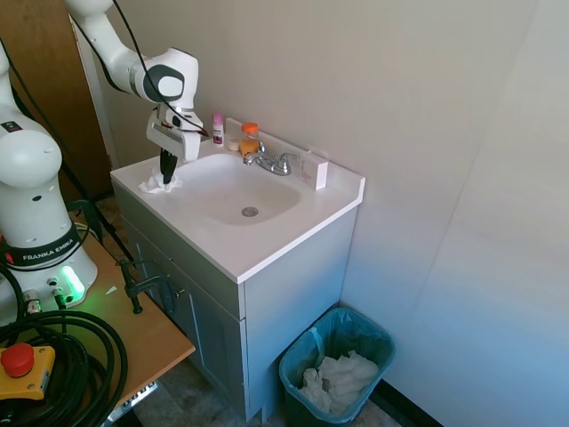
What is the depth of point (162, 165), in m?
0.97
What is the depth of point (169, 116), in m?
0.88
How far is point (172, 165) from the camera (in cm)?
96.3
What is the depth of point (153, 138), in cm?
97.1
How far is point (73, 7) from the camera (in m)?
0.62
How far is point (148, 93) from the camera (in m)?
0.78
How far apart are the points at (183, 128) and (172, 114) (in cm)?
4.9
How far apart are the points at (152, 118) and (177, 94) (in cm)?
17.1
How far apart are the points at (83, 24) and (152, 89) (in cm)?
16.9
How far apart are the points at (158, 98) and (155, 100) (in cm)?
1.3
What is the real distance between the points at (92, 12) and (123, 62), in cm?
16.4
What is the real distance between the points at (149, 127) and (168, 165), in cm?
12.6
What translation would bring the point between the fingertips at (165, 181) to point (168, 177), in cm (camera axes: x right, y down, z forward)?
1.2, -0.9, -1.4
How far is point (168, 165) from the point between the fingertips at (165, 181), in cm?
5.7
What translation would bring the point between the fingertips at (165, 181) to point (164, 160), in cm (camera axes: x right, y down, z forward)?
0.4, -5.4, -2.7
